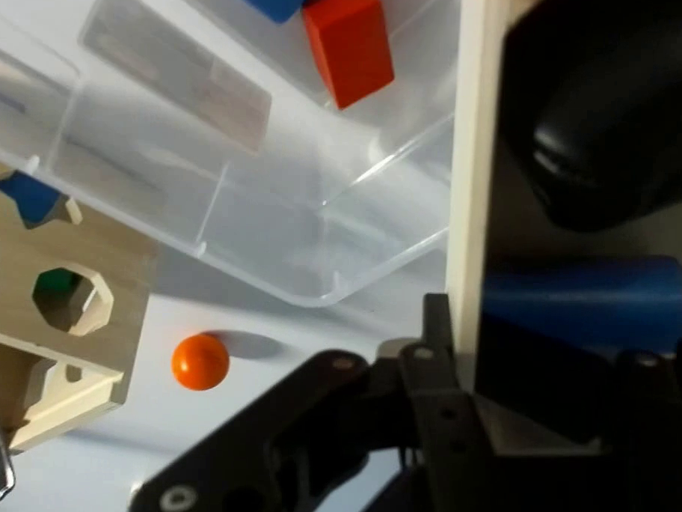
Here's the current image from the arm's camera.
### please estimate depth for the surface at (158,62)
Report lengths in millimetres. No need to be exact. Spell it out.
two hundred forty-four millimetres

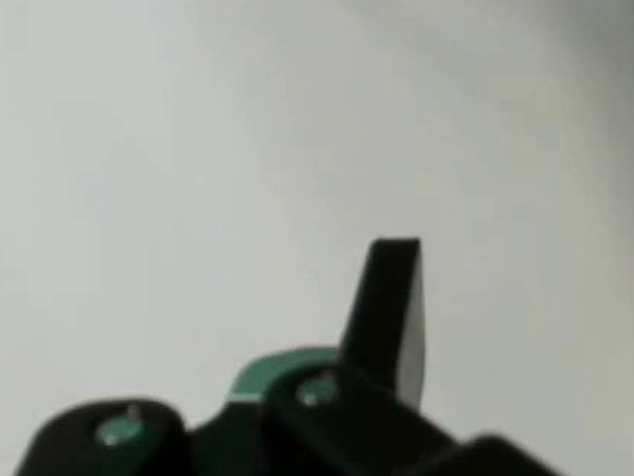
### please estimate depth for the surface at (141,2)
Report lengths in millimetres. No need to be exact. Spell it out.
three hundred nineteen millimetres

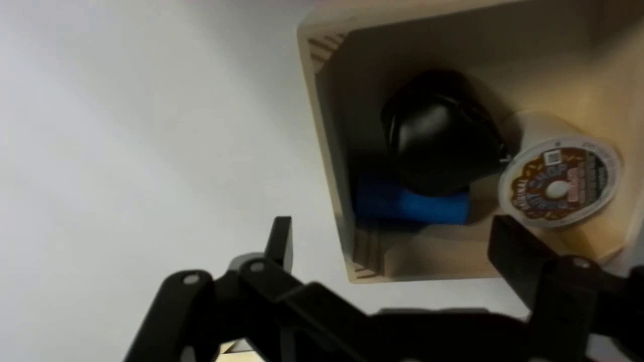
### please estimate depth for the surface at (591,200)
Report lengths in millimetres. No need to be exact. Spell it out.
one hundred ninety-five millimetres

